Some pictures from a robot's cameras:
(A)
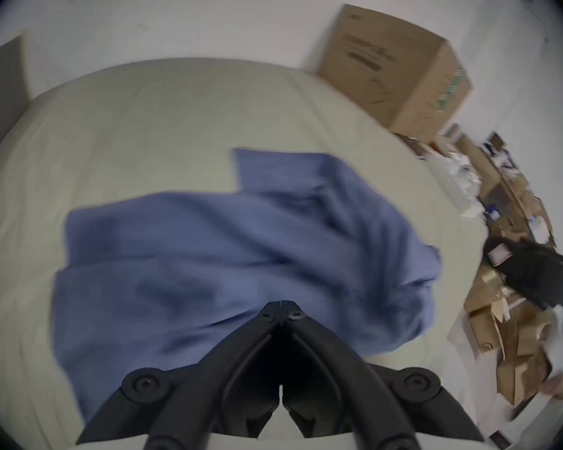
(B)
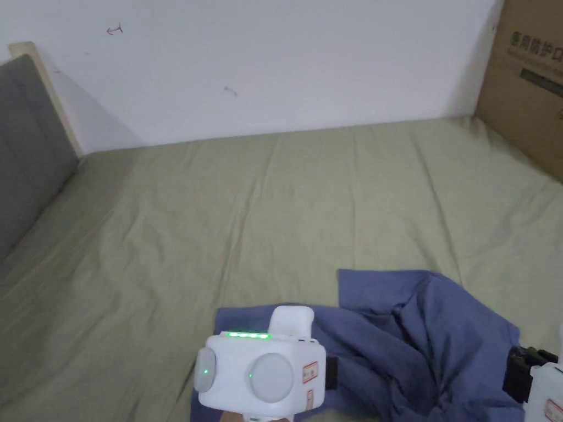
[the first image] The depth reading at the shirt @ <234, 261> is 205 mm.
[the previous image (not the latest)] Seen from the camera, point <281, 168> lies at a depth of 312 mm.
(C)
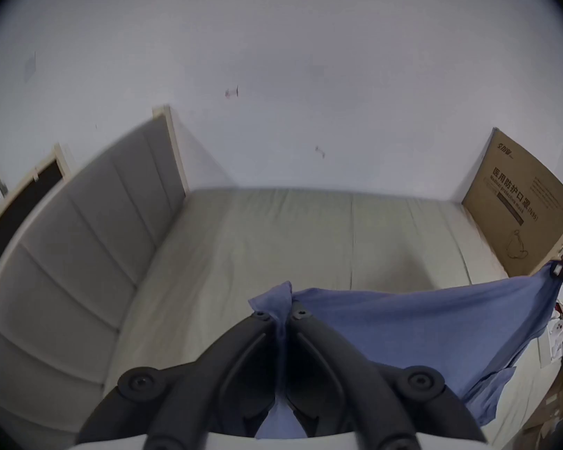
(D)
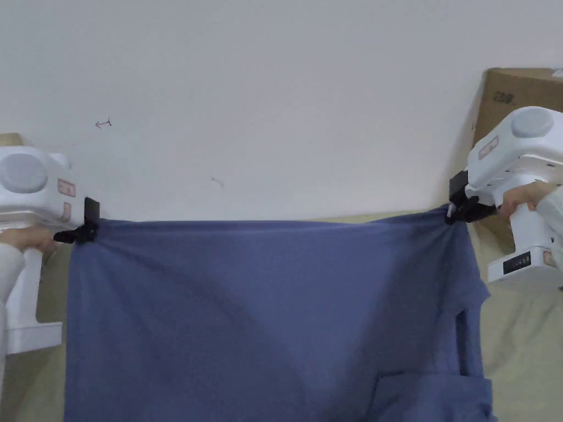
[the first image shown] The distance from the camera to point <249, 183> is 279 mm.
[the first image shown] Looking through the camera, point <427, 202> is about 443 mm away.
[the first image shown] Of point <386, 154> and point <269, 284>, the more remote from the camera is point <386, 154>.
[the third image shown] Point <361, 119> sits 631 mm from the camera.
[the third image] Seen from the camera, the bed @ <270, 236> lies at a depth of 634 mm.
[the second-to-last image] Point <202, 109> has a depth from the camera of 629 mm.
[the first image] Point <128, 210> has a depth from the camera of 187 mm.
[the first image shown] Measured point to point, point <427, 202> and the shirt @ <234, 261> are 516 mm apart.
